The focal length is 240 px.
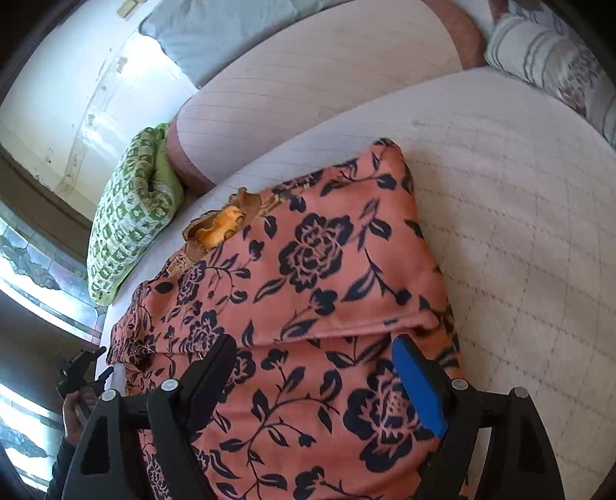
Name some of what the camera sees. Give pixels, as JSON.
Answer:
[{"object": "orange black-flowered garment", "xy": [327, 269]}]

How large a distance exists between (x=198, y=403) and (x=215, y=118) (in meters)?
0.481

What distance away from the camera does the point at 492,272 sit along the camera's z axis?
105mm

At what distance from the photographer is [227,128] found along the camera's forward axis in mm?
378

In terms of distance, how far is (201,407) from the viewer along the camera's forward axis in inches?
2.52

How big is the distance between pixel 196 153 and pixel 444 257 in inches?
19.41

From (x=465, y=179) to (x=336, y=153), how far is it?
152 millimetres

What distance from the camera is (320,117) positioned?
344mm

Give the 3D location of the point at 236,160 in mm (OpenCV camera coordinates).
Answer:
(-147, -215, 418)

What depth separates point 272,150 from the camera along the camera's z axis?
1.185 feet

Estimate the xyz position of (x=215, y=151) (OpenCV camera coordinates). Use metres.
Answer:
(-0.193, -0.237, 0.411)

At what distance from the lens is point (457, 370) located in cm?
8.8

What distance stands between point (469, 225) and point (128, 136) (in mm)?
1050

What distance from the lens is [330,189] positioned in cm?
18.0

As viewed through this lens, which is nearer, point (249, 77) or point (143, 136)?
point (249, 77)

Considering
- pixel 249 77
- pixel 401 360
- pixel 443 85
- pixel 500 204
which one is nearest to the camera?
pixel 401 360

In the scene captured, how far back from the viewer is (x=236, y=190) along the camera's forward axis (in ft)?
1.122

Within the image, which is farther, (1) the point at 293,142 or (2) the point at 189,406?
(1) the point at 293,142
